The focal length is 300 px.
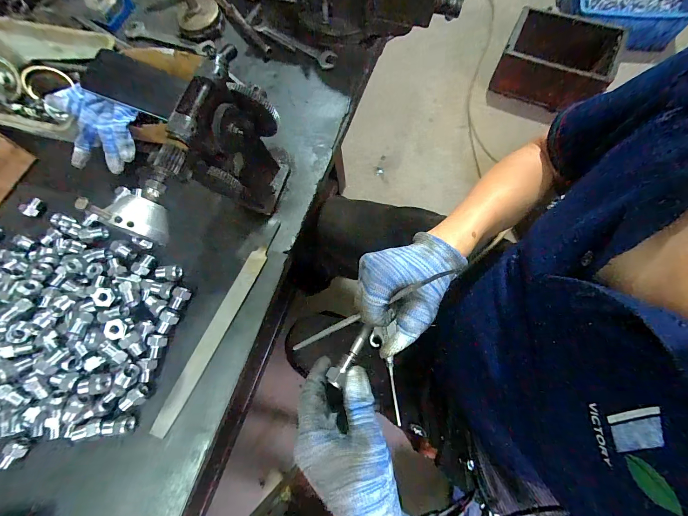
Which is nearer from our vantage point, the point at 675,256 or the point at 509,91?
the point at 675,256

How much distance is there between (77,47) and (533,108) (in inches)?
53.53

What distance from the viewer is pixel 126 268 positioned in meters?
0.41

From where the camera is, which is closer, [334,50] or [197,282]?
[197,282]

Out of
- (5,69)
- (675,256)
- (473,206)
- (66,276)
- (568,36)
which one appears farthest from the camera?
(568,36)

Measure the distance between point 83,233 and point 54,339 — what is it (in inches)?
5.89

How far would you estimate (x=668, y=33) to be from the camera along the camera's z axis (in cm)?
112.5

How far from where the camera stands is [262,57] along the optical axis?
0.52 meters

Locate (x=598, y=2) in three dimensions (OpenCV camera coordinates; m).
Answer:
(0.979, -0.982, 1.151)

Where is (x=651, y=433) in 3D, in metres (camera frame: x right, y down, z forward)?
(0.153, 0.087, 0.149)

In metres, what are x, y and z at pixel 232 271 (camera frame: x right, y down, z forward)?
(-0.158, 0.019, 0.424)

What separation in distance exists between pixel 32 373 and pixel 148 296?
136 millimetres

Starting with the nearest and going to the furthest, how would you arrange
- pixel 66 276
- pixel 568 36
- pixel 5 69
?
1. pixel 66 276
2. pixel 5 69
3. pixel 568 36

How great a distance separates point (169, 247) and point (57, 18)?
53.0cm

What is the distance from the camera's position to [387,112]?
1.16 meters

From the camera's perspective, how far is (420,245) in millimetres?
297

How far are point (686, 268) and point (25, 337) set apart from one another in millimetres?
585

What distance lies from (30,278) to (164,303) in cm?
16.1

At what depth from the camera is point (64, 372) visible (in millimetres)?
358

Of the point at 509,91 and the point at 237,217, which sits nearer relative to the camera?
the point at 237,217

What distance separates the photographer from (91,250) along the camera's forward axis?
0.42 metres

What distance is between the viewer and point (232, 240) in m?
0.42

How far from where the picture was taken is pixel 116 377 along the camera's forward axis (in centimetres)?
36.4
